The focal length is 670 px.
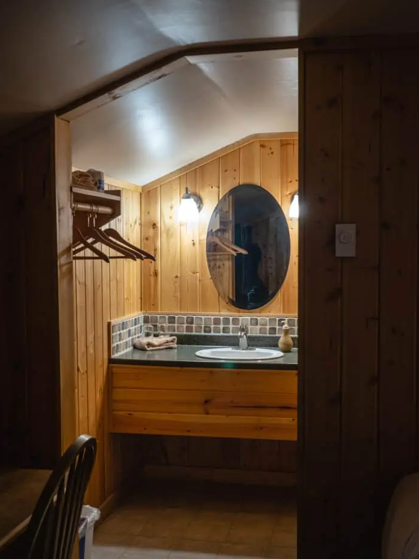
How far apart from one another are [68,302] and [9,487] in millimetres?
732

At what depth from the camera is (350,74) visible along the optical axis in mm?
2296

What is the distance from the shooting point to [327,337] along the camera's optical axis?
232 cm

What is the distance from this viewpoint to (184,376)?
3673mm

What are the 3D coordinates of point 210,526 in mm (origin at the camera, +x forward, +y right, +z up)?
(3622, 5, -1332)

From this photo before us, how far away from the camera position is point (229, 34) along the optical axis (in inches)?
87.3

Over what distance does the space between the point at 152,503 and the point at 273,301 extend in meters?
1.41

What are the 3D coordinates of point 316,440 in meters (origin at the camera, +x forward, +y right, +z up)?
(2.34, 0.37, -0.56)

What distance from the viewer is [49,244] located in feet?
8.37

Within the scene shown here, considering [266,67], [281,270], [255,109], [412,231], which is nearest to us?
[412,231]

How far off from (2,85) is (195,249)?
2.29 m

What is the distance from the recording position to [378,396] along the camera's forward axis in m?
2.30

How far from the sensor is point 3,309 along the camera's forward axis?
2.63m

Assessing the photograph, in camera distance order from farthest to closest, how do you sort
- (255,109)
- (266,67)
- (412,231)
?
1. (255,109)
2. (266,67)
3. (412,231)

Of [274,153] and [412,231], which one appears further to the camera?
[274,153]

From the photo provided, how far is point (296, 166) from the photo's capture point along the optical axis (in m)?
4.10

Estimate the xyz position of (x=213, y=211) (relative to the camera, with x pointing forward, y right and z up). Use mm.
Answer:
(4248, 25, 426)

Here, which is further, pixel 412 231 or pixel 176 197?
pixel 176 197

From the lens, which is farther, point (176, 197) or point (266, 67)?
point (176, 197)

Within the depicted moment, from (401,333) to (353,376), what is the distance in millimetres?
219

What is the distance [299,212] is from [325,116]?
34cm

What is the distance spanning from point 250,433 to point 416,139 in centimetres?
194

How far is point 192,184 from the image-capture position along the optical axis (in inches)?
169
